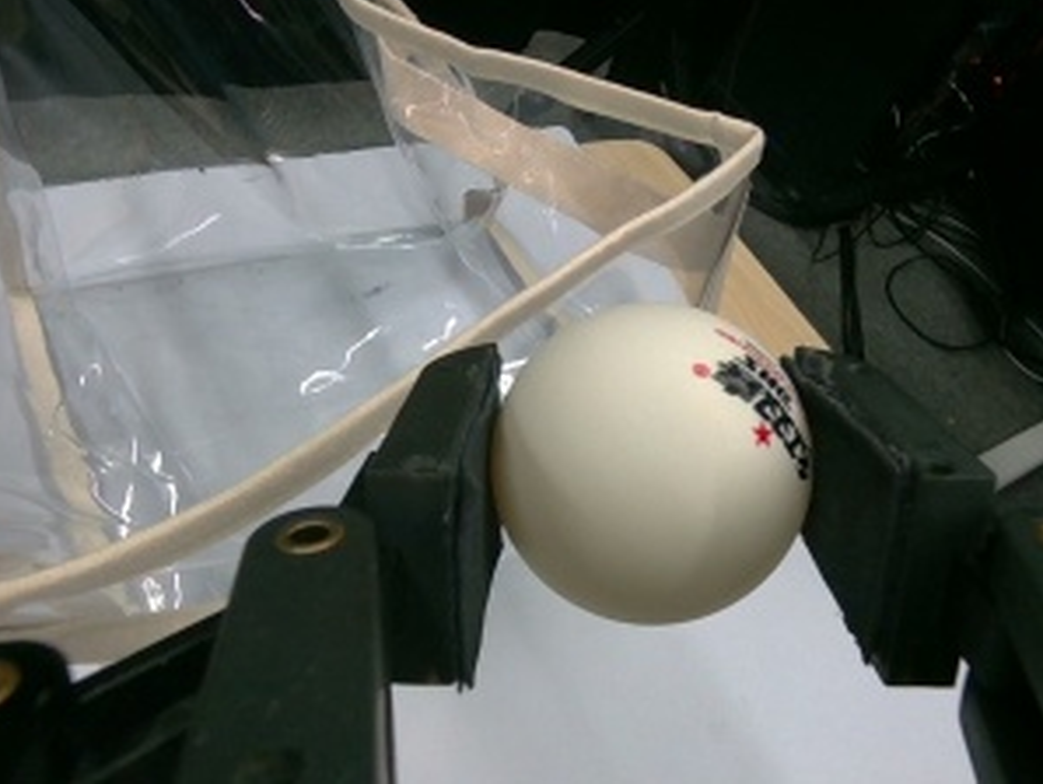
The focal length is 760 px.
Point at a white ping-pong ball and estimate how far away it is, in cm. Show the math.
Location: (649, 435)
Endpoints: (651, 306), (651, 621)
Apparent span = 621 − 306 = 315 px
True span ≈ 3.6 cm
Distance from the camera = focal length × true span / apparent span = 760 × 3.6 / 315 = 8.7 cm
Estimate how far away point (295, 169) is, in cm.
43.9
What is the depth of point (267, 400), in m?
0.35
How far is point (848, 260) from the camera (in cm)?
164.6
